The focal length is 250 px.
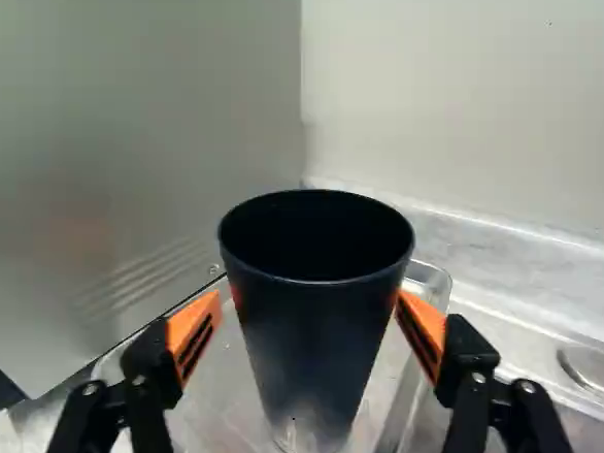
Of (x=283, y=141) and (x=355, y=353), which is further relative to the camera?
(x=283, y=141)

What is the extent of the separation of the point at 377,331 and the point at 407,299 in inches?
1.03

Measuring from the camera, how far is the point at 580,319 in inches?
10.48

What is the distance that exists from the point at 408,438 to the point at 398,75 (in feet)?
1.234

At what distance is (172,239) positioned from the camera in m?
0.229

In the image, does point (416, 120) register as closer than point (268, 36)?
No

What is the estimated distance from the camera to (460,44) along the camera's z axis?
27.6 cm

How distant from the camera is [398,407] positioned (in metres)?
0.188

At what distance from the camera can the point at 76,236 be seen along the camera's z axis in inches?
6.64

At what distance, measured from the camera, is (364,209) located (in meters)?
0.141

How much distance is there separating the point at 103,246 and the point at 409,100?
0.362 metres

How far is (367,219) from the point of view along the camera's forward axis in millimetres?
140

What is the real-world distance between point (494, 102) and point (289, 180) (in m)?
0.256

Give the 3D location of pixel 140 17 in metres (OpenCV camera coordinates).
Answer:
(-0.106, -0.137, 0.168)

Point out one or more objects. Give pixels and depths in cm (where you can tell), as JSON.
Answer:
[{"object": "black cup", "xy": [316, 328], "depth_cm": 8.5}, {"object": "clear tray", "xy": [226, 411]}]

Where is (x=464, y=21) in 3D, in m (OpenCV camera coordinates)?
(0.172, -0.217, 0.267)

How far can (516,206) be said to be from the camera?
295 mm

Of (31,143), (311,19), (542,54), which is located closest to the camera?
(31,143)
